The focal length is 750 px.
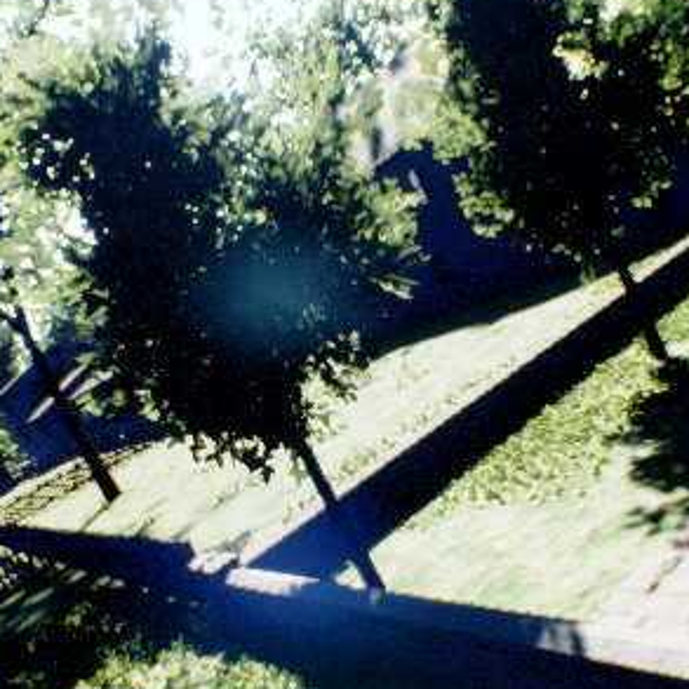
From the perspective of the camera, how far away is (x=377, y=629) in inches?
289

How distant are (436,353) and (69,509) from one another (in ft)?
58.6

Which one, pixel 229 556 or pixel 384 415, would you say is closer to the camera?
pixel 229 556

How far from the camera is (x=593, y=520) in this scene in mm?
8754

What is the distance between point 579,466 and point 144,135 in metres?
6.96

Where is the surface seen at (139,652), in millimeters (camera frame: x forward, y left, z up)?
(11111, 3207, -4827)

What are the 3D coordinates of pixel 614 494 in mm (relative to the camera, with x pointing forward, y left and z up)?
(9155, -3194, -1838)

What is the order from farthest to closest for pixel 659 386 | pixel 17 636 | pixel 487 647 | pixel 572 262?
1. pixel 572 262
2. pixel 17 636
3. pixel 659 386
4. pixel 487 647

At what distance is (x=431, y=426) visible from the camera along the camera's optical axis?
1287cm

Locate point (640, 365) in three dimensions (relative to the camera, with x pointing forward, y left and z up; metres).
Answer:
(13.56, -5.08, -0.44)

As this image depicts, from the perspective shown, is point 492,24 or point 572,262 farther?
point 572,262

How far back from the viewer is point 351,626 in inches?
306

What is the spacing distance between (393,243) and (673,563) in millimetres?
4338

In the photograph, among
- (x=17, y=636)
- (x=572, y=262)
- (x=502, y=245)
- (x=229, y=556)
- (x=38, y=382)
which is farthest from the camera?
(x=38, y=382)

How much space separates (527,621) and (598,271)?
68.4 feet

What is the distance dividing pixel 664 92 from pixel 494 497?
6995mm

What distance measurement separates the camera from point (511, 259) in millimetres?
30540

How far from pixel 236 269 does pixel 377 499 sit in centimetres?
543

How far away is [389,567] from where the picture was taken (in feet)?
33.0

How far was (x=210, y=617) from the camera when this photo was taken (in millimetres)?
11065

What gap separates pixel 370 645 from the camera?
7631mm

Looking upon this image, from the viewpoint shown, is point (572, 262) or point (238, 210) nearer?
point (238, 210)

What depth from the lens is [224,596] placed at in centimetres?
1031
